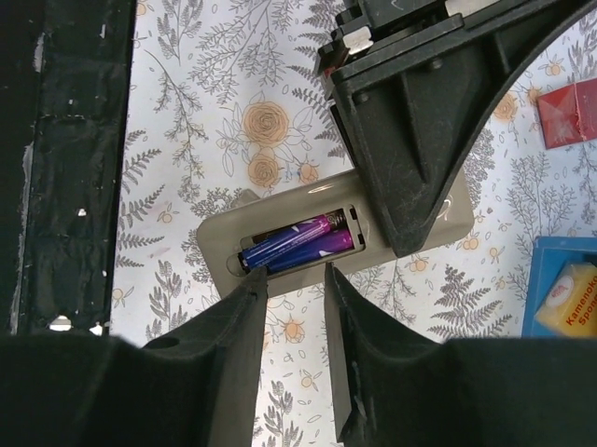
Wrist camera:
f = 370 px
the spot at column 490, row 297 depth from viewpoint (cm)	36
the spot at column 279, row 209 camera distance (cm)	17
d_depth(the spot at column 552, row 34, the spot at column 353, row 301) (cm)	3
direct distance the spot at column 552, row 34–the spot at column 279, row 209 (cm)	12
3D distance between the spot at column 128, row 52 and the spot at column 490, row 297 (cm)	40
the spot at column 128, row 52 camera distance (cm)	30
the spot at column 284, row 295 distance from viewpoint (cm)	32
